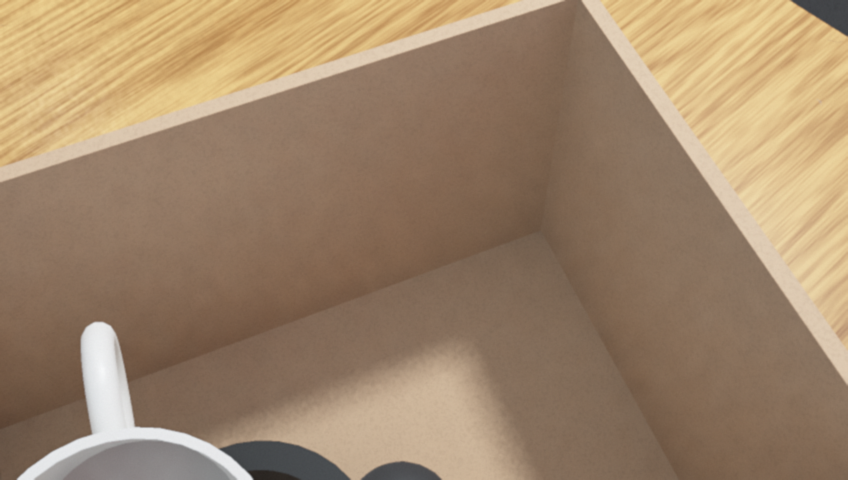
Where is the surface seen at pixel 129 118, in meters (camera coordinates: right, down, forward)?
(-0.173, -0.071, 0.523)

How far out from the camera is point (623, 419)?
41.7cm

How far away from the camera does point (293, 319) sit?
44.7cm

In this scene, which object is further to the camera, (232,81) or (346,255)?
(232,81)

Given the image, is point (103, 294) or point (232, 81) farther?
point (232, 81)

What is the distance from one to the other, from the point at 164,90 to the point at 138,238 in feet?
0.697

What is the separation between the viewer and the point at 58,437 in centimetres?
42.1

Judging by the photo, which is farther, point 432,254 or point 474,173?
point 432,254

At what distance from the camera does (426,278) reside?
0.459 metres

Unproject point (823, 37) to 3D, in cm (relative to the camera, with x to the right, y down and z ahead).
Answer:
(24.2, -12.3, 53.9)

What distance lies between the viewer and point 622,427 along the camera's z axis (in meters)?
0.415

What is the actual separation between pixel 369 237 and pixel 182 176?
0.108m

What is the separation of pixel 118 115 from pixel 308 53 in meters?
0.119

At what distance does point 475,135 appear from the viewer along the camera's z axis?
376 mm

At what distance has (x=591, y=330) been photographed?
44.1 centimetres

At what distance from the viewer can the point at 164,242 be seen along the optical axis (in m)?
0.354

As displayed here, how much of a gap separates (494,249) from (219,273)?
0.149 m
